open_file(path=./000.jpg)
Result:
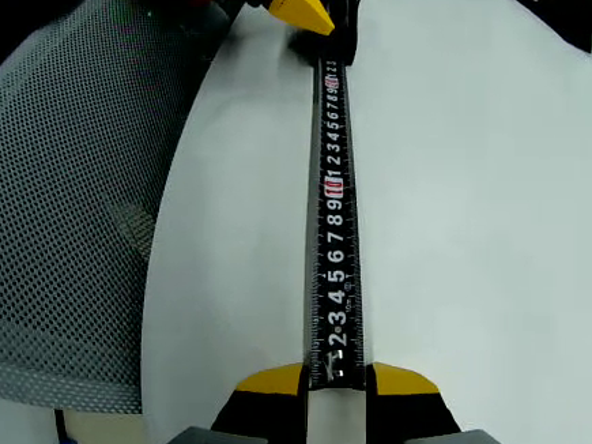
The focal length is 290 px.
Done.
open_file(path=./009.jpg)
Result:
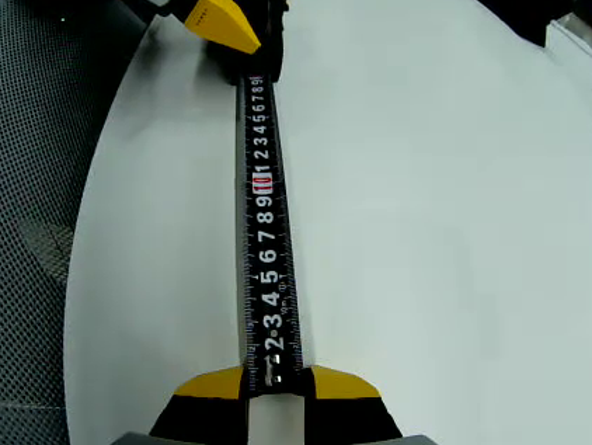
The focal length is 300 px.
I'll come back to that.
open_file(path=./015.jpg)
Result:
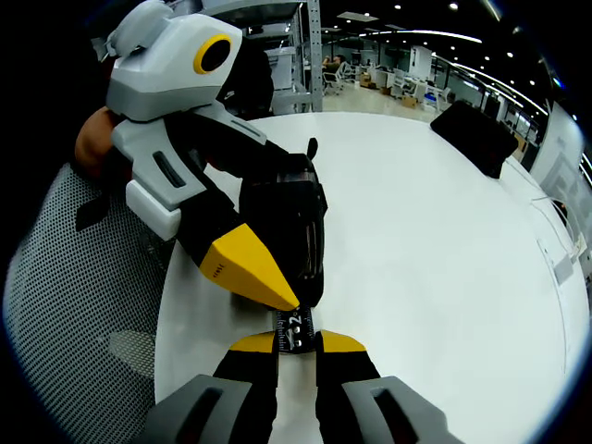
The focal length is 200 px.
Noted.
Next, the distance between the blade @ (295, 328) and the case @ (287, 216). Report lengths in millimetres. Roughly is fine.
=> approx. 67 millimeters
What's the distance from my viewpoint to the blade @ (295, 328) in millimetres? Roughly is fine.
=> approx. 110 millimeters
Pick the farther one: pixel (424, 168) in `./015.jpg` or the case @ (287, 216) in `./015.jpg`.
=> pixel (424, 168) in `./015.jpg`
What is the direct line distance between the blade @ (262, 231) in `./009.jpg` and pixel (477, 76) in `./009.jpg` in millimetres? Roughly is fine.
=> approx. 256 millimeters
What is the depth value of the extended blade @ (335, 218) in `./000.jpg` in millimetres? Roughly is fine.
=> approx. 139 millimeters
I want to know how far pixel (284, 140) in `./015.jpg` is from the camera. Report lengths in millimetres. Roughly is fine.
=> approx. 320 millimeters
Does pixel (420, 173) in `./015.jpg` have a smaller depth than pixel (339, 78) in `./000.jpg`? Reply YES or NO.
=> NO
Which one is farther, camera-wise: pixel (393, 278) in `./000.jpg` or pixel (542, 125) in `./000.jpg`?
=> pixel (542, 125) in `./000.jpg`
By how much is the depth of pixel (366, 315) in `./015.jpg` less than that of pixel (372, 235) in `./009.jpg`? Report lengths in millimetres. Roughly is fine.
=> 26 millimeters
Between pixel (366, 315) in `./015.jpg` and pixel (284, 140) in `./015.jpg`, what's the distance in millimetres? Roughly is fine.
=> approx. 306 millimeters
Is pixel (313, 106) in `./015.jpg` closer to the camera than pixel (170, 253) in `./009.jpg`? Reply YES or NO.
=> NO
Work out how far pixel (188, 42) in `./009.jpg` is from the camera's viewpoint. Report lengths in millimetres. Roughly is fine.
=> approx. 227 millimeters
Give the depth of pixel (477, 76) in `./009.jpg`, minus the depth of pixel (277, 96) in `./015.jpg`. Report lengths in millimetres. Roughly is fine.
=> -552 millimeters
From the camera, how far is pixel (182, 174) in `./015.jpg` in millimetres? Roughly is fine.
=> approx. 85 millimeters
